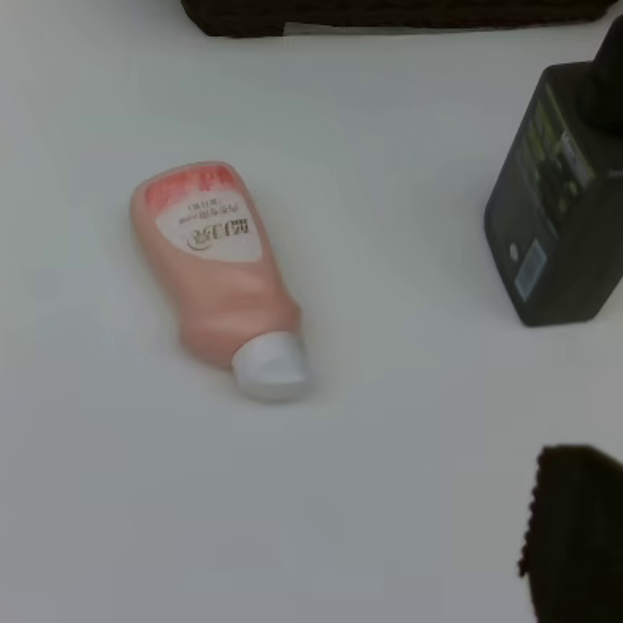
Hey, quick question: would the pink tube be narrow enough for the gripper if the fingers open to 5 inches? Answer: Yes.
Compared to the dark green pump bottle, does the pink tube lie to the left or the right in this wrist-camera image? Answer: Left.
